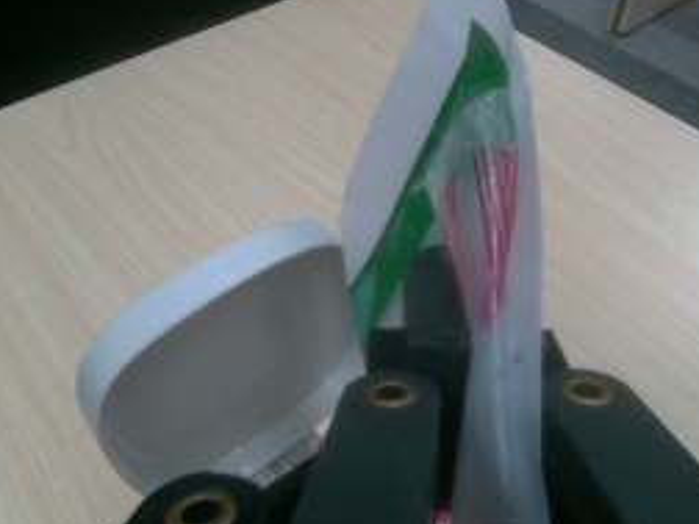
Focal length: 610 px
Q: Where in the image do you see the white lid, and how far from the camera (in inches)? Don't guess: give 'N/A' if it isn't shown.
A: (228, 353), 5.8 inches
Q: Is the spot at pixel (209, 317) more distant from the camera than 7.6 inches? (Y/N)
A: N
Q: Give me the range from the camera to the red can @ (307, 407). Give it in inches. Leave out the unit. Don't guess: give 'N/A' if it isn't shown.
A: N/A
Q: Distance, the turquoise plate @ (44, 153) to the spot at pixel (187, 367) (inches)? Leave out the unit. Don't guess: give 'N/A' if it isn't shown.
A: N/A
